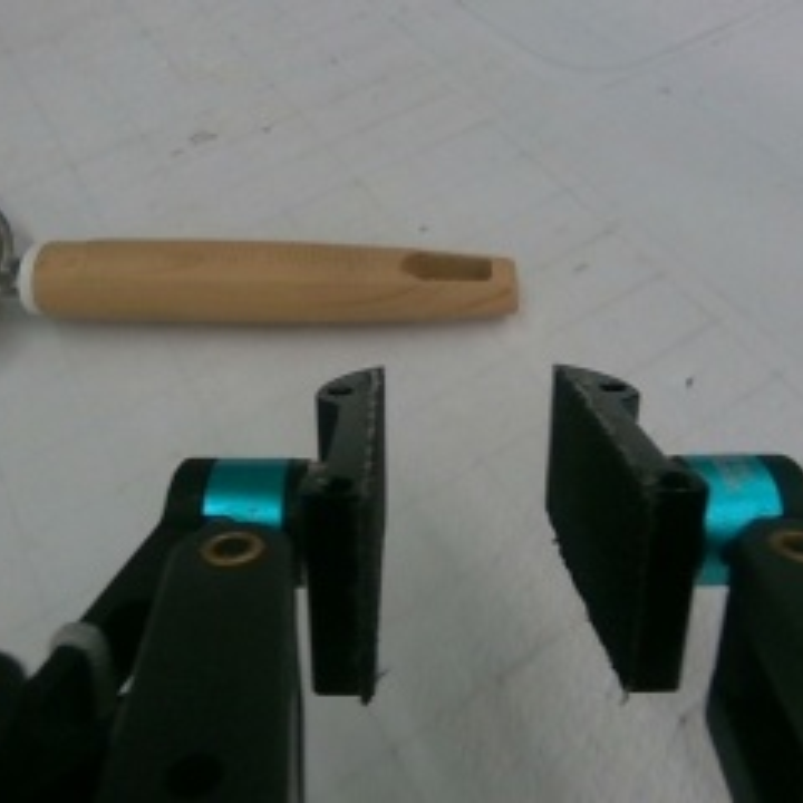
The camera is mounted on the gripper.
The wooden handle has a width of 0.020 metres.
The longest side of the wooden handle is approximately 0.120 metres.
